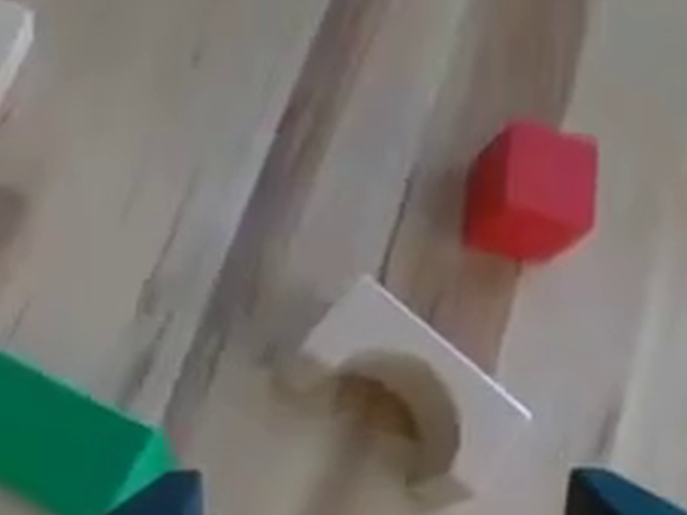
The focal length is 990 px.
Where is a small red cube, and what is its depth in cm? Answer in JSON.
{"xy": [531, 189], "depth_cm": 28.6}
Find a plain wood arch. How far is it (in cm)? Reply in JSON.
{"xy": [410, 386], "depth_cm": 27.5}
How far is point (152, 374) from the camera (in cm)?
27.4
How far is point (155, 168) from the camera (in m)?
0.290
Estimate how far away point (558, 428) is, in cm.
30.1
